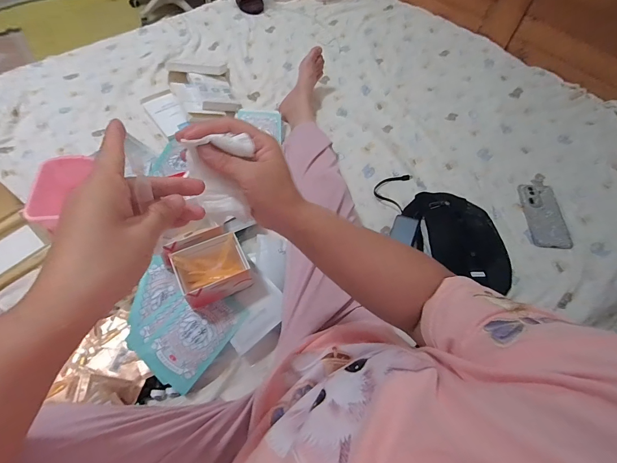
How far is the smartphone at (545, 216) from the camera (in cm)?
76.9
